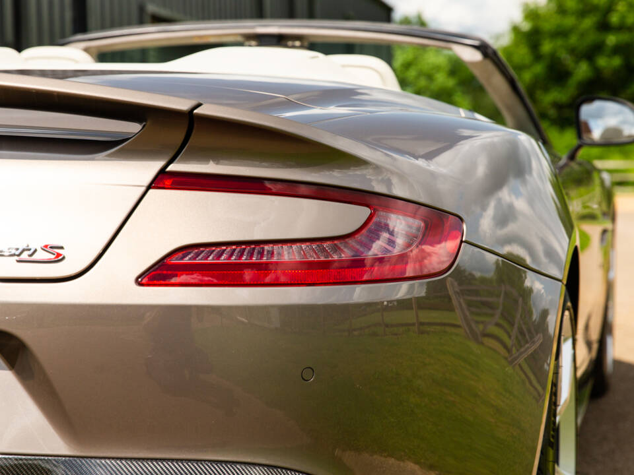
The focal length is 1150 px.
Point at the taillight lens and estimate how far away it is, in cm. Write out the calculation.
Position in the image: (315, 260)
Opposite edges: (138, 281), (460, 241)
Size in pixels = sqrt((460 - 138)^2 + (281 - 241)^2) = 324 px
Actual size ≈ 43.0 cm
Depth = focal length * actual size / size in pixels = 1150 * 43.0 / 324 = 152.6 cm
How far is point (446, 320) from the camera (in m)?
1.556
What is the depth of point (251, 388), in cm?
148.4
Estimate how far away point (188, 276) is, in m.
1.485
